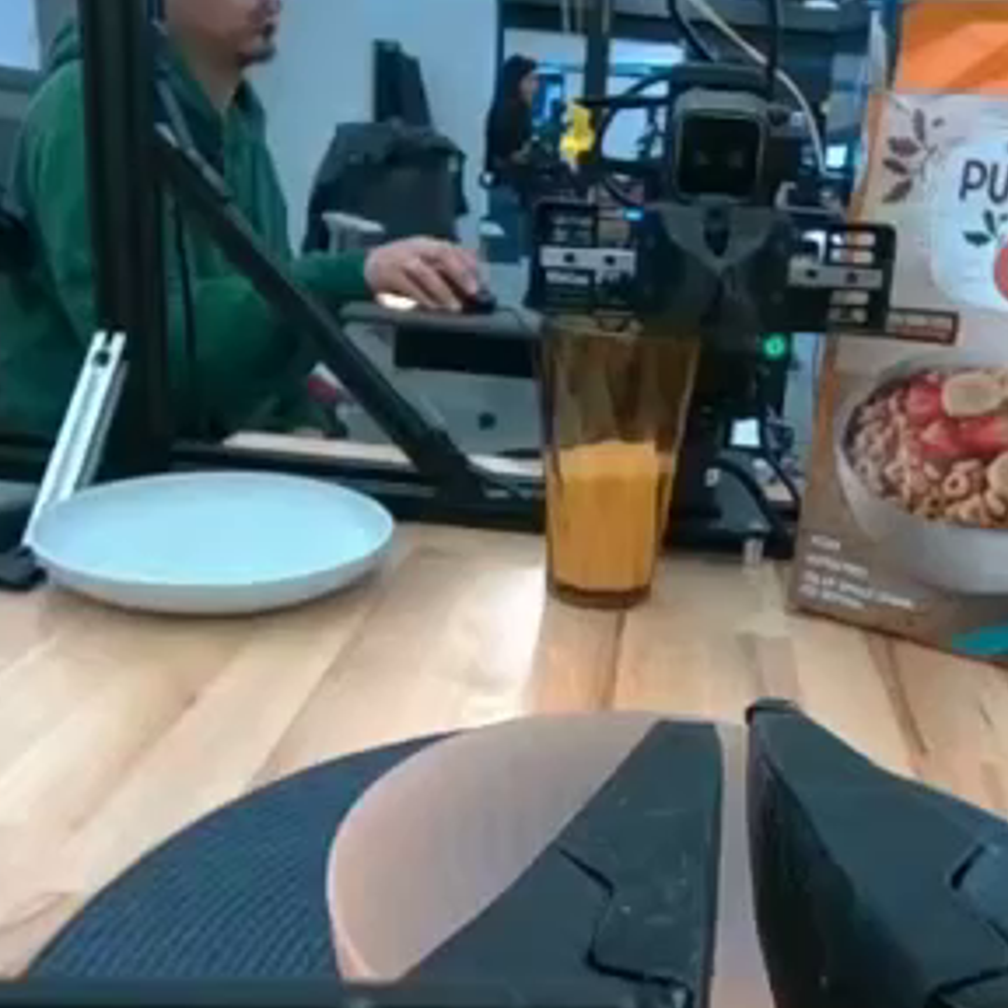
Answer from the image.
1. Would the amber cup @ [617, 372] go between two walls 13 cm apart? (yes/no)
yes
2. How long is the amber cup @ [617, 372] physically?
15.9 cm
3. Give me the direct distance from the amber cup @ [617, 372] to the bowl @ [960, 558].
21.1 cm
